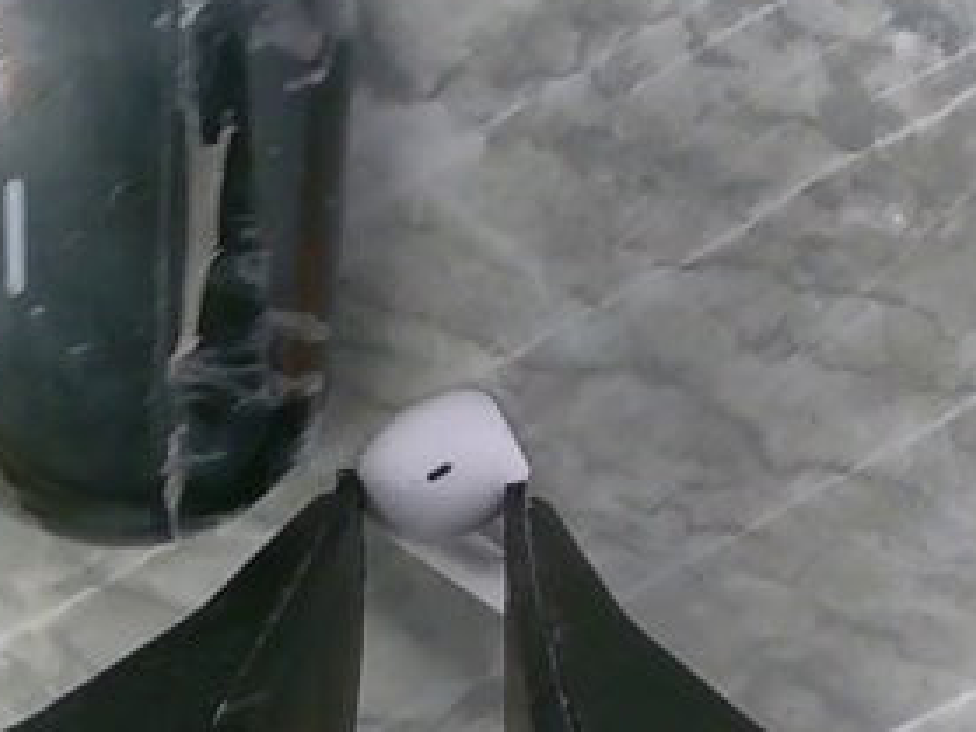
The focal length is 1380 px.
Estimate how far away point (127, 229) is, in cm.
11.5
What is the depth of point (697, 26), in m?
0.139
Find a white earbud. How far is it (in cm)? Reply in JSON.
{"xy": [439, 471], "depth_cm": 15.0}
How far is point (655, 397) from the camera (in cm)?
15.5
